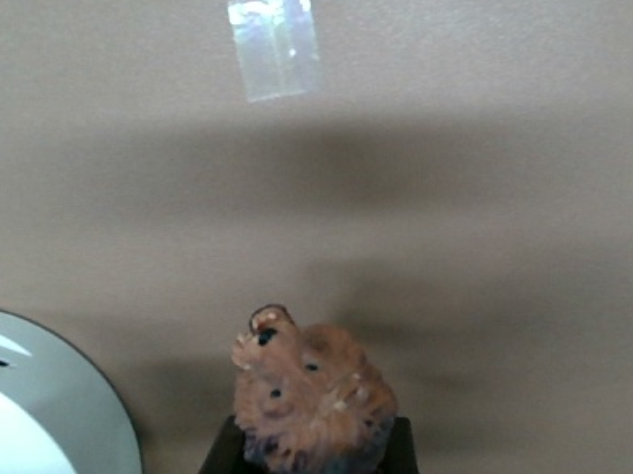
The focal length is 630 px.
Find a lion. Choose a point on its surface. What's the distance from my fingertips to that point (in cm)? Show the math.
Where the fingertips would meet: pixel (315, 454), depth ≈ 16.4 cm
Lion: pixel (311, 418), depth ≈ 13.7 cm
Forward = object depth − fingertip depth = 13.7 − 16.4 = -2.7 cm
Right of the fingertips ≈ 0.1 cm
Down from the fingertips ≈ -1.8 cm
Distance = √(forward² + right² + down²) = √((-2.7)² + 0.1² + (-1.8)²) = 3.2 cm
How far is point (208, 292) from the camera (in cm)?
20.2
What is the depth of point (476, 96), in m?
0.19
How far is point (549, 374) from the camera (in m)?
0.20
